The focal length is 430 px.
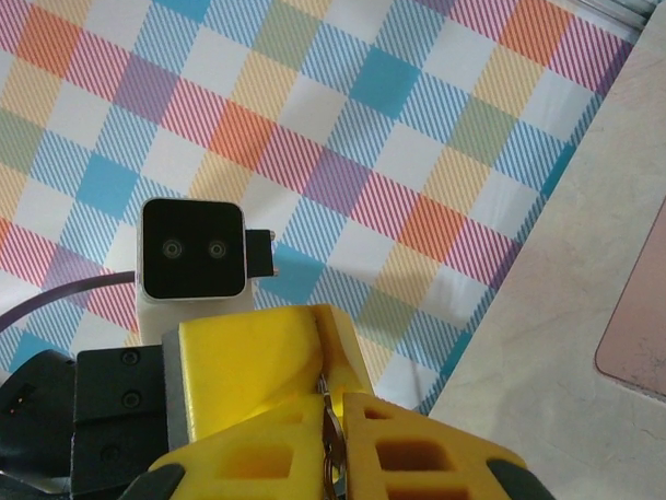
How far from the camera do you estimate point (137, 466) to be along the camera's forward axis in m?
0.133

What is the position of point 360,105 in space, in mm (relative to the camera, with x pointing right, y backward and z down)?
(44, -694, -232)

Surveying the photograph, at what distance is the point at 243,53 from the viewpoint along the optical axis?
686 millimetres

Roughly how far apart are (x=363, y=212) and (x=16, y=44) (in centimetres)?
63.0

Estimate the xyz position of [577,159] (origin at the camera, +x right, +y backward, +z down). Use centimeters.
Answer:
(34.2, -60.1, -12.7)

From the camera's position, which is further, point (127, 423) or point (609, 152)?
point (609, 152)

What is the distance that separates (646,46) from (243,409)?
71.1cm

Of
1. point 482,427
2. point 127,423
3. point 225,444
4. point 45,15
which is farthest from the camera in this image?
point 45,15

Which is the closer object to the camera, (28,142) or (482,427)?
(482,427)

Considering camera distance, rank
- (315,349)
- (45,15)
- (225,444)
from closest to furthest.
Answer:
(225,444) → (315,349) → (45,15)

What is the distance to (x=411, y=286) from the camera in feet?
2.395

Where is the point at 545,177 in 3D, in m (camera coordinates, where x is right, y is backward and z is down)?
(0.346, -0.703, -0.118)

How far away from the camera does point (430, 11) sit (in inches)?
26.51

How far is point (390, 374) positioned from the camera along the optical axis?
75.2 centimetres

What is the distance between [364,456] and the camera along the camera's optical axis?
0.213 ft

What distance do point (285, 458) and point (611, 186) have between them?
546mm

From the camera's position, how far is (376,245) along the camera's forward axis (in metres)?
0.722

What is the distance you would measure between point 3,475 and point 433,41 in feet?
2.367

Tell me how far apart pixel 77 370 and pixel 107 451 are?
0.028m

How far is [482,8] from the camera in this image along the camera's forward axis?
67.1 centimetres

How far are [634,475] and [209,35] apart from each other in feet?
2.472

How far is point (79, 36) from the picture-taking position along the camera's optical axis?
68.9 cm

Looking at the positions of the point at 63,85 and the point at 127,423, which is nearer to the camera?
the point at 127,423
